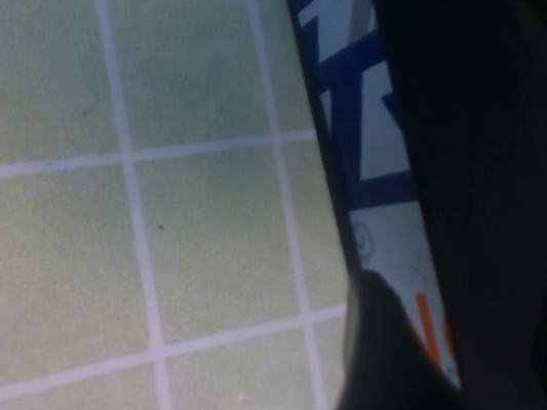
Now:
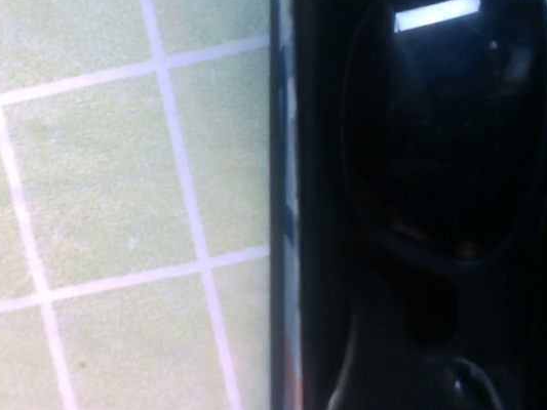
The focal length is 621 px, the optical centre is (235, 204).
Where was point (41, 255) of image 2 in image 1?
[126, 116]
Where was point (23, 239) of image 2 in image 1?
[109, 98]
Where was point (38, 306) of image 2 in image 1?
[119, 166]
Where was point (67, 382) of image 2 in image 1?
[142, 246]
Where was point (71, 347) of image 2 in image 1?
[148, 210]
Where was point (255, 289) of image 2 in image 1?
[313, 167]
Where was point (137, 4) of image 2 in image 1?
out of view
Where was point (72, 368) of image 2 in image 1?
[148, 231]
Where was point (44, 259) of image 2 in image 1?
[129, 120]
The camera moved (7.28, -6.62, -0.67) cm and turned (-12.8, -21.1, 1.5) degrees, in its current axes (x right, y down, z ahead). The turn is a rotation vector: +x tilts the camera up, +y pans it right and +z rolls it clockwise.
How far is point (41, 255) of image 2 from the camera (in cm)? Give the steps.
Same point in image 1: (126, 116)
Lens distortion: small
With the camera's turn undone = (126, 116) rotated by (12.8, 21.1, -1.5) degrees = (354, -35)
Parallax in x = 354 − 41 = 313 px
Pixels from centre = 354 − 235 = 119 px
Depth = (focal length × move right − pixels from centre × move ahead) / parallax = (621 × 7.28 − 119 × (-0.67)) / 313 = (4520.88 − (-79.73)) / 313 = 4600.61 / 313 = 14.7 cm
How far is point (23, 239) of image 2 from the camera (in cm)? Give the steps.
Same point in image 1: (109, 98)
Lens distortion: small
With the camera's turn undone = (109, 98) rotated by (12.8, 21.1, -1.5) degrees = (336, -53)
Parallax in x = 336 − 23 = 313 px
Pixels from centre = 336 − 235 = 101 px
Depth = (focal length × move right − pixels from centre × move ahead) / parallax = (621 × 7.28 − 101 × (-0.67)) / 313 = (4520.88 − (-67.67)) / 313 = 4588.55 / 313 = 14.7 cm
